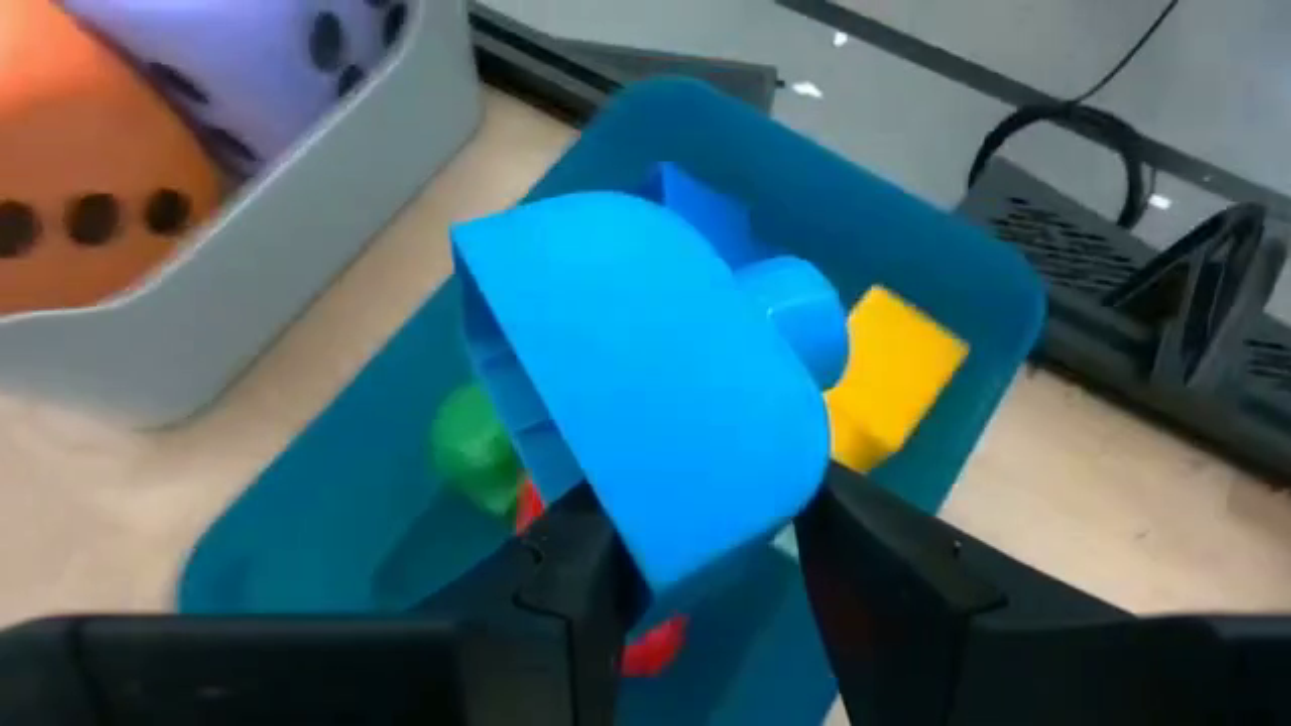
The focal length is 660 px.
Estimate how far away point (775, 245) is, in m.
0.211
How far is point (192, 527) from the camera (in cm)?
20.8
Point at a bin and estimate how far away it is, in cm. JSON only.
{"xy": [132, 359], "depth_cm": 18.2}
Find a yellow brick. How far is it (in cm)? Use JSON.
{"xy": [908, 353], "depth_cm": 17.2}
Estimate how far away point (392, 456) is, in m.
0.191
